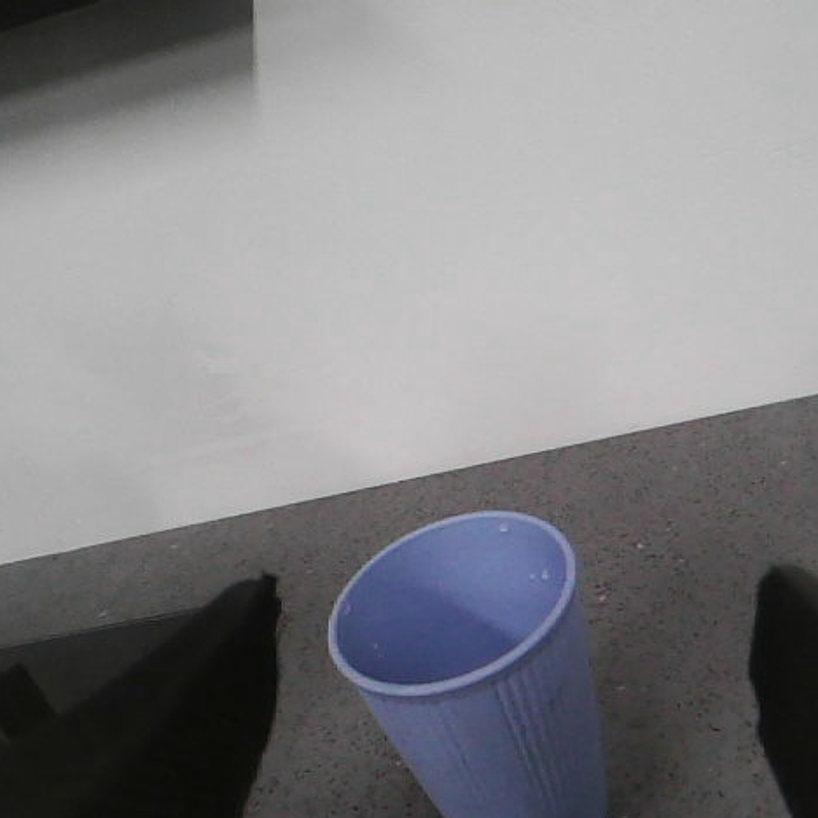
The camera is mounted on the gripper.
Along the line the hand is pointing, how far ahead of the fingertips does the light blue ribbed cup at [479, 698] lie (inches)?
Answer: 4.1 in
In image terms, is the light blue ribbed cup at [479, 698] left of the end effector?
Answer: yes
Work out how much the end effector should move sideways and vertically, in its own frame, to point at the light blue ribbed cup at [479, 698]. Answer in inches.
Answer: left 0.4 in, down 3.8 in
